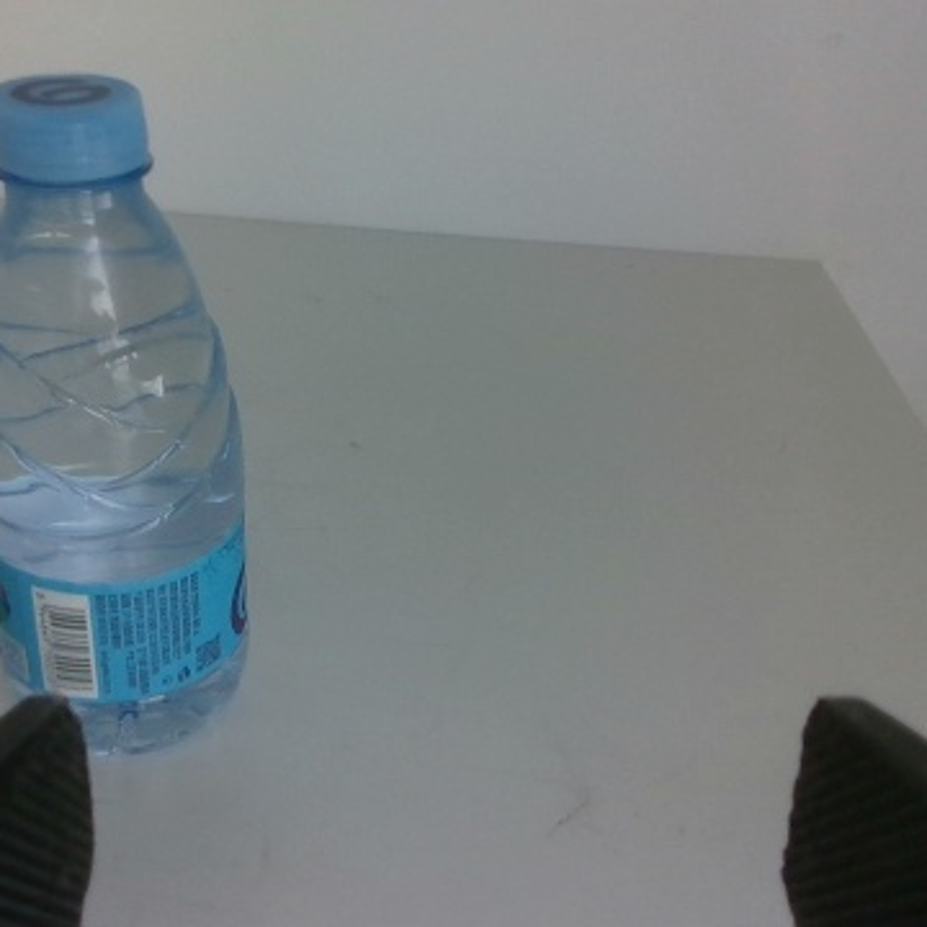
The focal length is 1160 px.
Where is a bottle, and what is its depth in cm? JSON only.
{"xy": [104, 439], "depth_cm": 25.3}
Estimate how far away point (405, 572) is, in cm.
37.0
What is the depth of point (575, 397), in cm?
47.5
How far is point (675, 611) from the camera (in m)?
0.360
